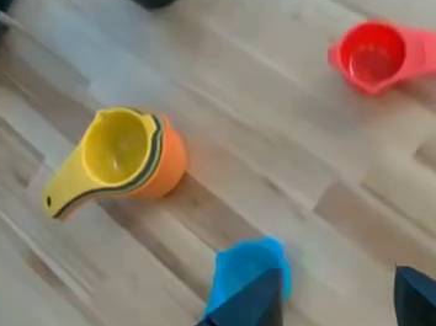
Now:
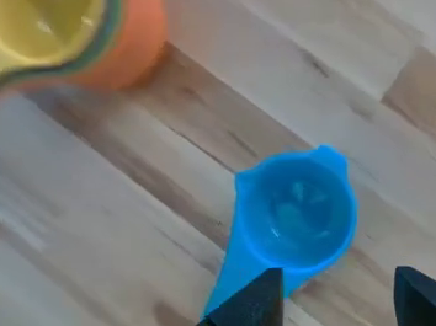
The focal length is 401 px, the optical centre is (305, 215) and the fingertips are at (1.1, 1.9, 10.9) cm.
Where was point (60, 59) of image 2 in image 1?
[122, 183]
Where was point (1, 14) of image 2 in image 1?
[94, 157]
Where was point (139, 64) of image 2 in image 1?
[168, 184]
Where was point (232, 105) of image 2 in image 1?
[221, 211]
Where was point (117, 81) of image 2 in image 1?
[154, 195]
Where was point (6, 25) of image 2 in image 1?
[95, 164]
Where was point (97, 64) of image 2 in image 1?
[143, 185]
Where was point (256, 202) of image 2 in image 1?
[228, 271]
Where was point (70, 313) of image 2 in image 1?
out of view
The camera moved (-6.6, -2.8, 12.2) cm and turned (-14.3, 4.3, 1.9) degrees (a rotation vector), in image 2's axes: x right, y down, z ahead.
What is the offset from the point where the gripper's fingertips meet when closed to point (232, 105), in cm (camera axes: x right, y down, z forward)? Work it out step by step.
In image 1: (221, 211)
Lens distortion: small
Corrected for the turn = (221, 211) rotated by (14.3, -4.3, -1.9) degrees = (184, 111)
Shift in x = 184 - 232 = -48 px
Pixels from centre = 184 - 305 = -121 px
Depth = (focal length * move right - pixels from centre * move ahead) / shift = (401 * (-6.6) - (-121) * 12.2) / (-48) = (-2646.6 - (-1476.2)) / (-48) = -1170.4 / (-48) = 24.4 cm
Right of the camera = (x - centre x) * depth / focal length = (232 - 305) * 24.4 / 401 = -4.4 cm
Down from the camera = (y - centre y) * depth / focal length = (105 - 215) * 24.4 / 401 = -6.7 cm
From the fingertips = (right, down, depth) - fingertips = (-4.4, -6.7, 24.4) - (1.1, 1.9, 10.9) = (-5.5, -8.6, 13.5) cm
Between the fingers? no
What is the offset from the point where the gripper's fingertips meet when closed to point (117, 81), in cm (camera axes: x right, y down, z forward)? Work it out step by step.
In image 1: (154, 195)
Lens distortion: small
Corrected for the turn = (154, 195) rotated by (14.3, -4.3, -1.9) degrees = (108, 95)
Shift in y = 95 - 81 = 14 px
Pixels from centre = 95 - 215 = -120 px
Depth = (focal length * move down - pixels from centre * move ahead) / shift = (401 * (-2.8) - (-120) * 12.2) / 14 = (-1122.8 - (-1464)) / 14 = 341.2 / 14 = 24.4 cm
Right of the camera = (x - centre x) * depth / focal length = (117 - 305) * 24.4 / 401 = -11.4 cm
Down from the camera = (y - centre y) * depth / focal length = (81 - 215) * 24.4 / 401 = -8.2 cm
From the fingertips = (right, down, depth) - fingertips = (-11.4, -8.2, 24.4) - (1.1, 1.9, 10.9) = (-12.5, -10.1, 13.5) cm
Between the fingers? no
